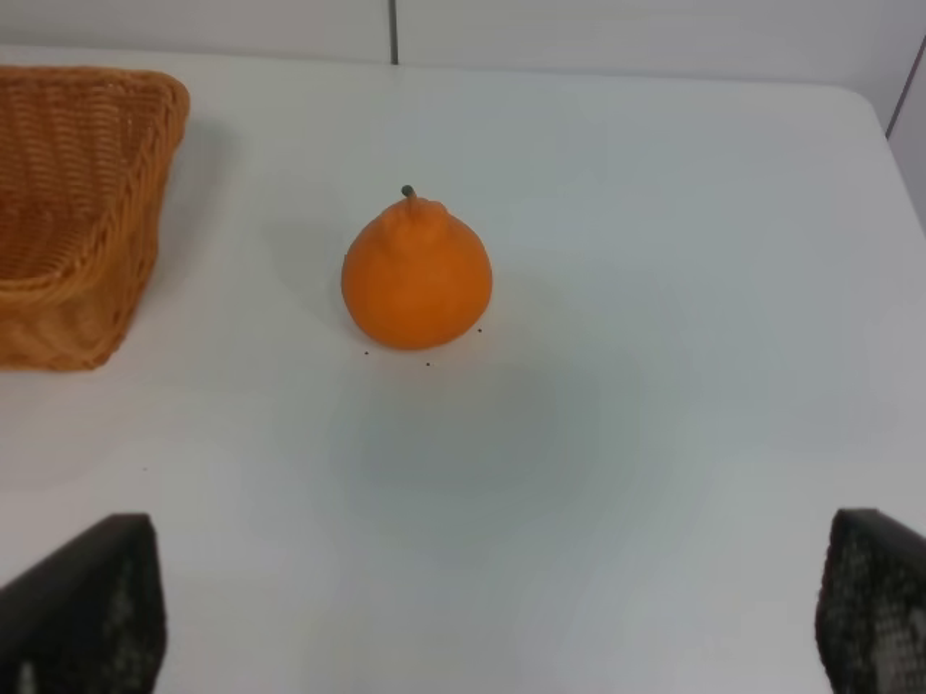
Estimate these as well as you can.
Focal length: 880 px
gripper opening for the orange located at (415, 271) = 3.1 in.
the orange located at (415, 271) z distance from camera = 18.3 in.
